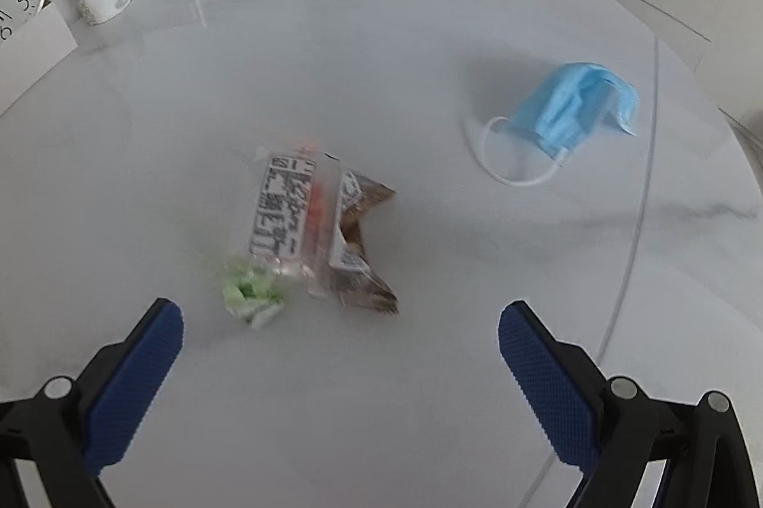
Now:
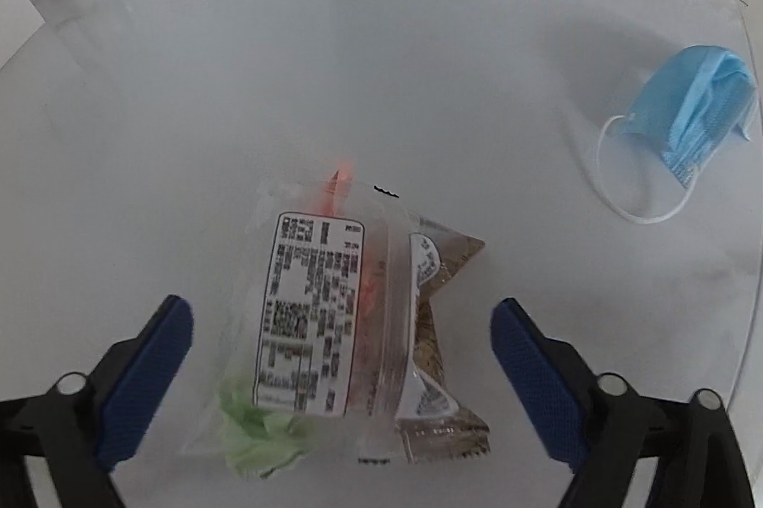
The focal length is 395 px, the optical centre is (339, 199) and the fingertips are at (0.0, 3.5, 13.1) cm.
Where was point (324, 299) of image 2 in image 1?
[292, 193]
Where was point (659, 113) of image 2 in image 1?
[530, 112]
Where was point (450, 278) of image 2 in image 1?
[370, 206]
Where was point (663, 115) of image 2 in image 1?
[531, 113]
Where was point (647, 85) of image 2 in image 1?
[531, 93]
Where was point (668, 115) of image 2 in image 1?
[535, 112]
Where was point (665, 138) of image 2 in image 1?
[534, 129]
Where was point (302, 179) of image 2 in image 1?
[281, 144]
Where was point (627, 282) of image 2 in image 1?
[502, 222]
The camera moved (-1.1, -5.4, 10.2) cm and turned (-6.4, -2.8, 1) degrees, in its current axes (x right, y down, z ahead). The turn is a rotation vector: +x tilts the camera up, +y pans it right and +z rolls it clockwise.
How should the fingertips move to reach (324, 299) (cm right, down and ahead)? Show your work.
Same point in image 1: (292, 193)
Lens distortion: small
With the camera's turn undone = (292, 193) rotated by (6.4, 2.8, -1) degrees = (311, 149)
Shift in y = 149 - 299 = -150 px
Pixels from centre = 149 - 199 = -50 px
Depth = (focal length × move down - pixels from centre × move ahead) / shift = (395 × (-5.4) - (-50) × 10.2) / (-150) = (-2133 - (-510)) / (-150) = -1623 / (-150) = 10.8 cm
Right of the camera = (x - centre x) × depth / focal length = (324 - 339) × 10.8 / 395 = -0.4 cm
Down from the camera = (y - centre y) × depth / focal length = (299 - 199) × 10.8 / 395 = 2.7 cm
From the fingertips = (right, down, depth) - fingertips = (-0.4, 2.7, 10.8) - (0.0, 3.5, 13.1) = (-0.4, -0.8, -2.3) cm
Is that point where the fingertips would close? maybe
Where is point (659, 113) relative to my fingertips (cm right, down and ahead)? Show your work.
Same point in image 1: (530, 112)
Lens distortion: too large to triangulate
Depth by eye ≈ 15.3 cm
Right of the camera ≈ 17.0 cm
Down from the camera ≈ -4.6 cm
From the fingertips = (right, down, depth) - fingertips = (17.0, -4.6, 15.3) - (0.0, 3.5, 13.1) = (17.0, -8.1, 2.2) cm
Is that point where the fingertips would close? no
